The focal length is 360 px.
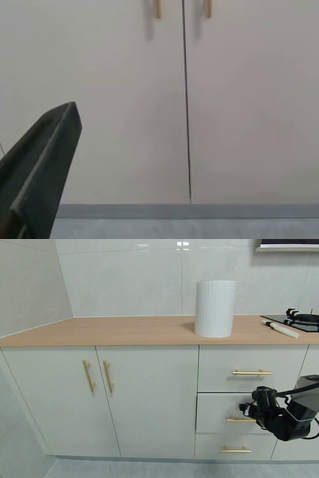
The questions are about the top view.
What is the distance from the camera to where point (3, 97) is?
0.68 m

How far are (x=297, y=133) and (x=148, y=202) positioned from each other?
371 mm

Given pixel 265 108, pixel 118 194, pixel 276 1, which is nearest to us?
pixel 276 1

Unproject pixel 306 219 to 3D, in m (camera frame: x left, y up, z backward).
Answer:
(-0.377, -0.258, -0.880)

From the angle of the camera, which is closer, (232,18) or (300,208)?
(232,18)

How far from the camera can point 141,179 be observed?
78.7 centimetres

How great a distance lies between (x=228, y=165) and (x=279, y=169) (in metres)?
0.11

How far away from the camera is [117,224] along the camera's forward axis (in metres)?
0.91

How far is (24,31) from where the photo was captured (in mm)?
602

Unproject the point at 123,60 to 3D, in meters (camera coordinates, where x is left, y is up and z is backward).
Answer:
(0.063, 0.102, -0.624)

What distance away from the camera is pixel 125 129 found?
0.71 metres

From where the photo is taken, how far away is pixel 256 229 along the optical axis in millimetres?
873

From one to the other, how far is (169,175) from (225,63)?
28.7 cm

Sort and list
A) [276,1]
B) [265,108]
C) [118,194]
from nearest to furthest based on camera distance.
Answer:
[276,1] < [265,108] < [118,194]

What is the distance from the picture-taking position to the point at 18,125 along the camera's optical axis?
2.340ft

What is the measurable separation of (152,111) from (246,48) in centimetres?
20.9

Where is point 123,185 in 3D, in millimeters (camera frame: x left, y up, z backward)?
(82, -149, -802)

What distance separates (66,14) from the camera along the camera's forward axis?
583mm

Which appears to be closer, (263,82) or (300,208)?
(263,82)

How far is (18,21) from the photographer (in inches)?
23.36

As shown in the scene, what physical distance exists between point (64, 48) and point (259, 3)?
331mm

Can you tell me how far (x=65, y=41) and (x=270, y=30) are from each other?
0.34 metres

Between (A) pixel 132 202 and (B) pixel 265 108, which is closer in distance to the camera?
(B) pixel 265 108
